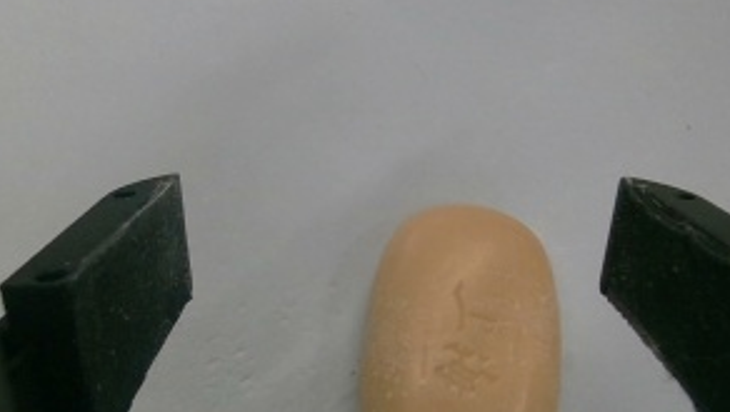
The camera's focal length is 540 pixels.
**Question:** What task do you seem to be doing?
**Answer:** Reaching to grasp an object

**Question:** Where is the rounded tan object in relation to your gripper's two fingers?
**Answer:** It is on the pale surface, between the two dark gripper fingers.

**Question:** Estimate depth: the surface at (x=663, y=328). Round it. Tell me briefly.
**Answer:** 9 cm, roughly.

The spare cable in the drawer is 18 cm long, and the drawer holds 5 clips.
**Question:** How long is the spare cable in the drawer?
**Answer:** 18 cm

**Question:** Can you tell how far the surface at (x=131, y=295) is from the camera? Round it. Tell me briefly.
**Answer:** Approximately 8 cm.

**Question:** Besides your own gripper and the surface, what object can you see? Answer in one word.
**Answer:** Soap

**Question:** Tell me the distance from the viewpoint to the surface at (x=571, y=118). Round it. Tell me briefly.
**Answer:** 21 cm from the camera.

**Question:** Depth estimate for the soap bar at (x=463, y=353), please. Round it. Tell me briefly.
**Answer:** Around 15 cm.

